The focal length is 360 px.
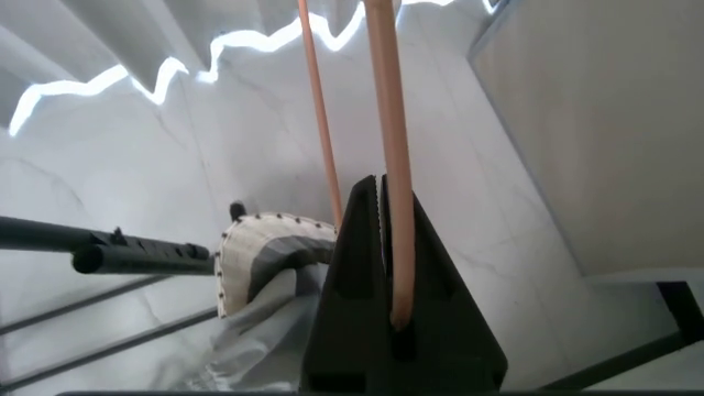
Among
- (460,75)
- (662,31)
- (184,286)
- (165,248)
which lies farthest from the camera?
(460,75)

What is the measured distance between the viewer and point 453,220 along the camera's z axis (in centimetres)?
107.4

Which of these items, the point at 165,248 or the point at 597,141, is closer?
the point at 165,248

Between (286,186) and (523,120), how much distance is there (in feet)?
2.434

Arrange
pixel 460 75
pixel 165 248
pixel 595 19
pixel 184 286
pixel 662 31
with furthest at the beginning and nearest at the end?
pixel 460 75, pixel 184 286, pixel 595 19, pixel 662 31, pixel 165 248

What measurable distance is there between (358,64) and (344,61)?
1.73 inches

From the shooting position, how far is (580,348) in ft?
3.338

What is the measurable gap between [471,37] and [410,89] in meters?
0.292

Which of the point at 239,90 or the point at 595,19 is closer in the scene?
the point at 595,19

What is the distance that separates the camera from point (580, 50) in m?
0.861

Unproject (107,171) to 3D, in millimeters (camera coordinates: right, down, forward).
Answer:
(-710, -75, 1032)

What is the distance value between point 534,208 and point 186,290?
105.2cm

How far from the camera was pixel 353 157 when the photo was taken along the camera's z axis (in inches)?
42.99

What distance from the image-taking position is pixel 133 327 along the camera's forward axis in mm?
954

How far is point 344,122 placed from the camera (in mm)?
1112

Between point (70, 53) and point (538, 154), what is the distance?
1.335 meters

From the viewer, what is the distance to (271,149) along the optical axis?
1077 mm

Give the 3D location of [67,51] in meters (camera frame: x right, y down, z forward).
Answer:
(-0.742, -0.382, 0.922)

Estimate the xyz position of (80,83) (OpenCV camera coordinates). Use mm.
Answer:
(-794, -335, 1037)

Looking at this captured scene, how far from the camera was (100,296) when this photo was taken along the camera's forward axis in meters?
0.959

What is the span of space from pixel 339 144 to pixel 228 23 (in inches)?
18.56

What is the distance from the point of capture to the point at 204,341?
0.957m
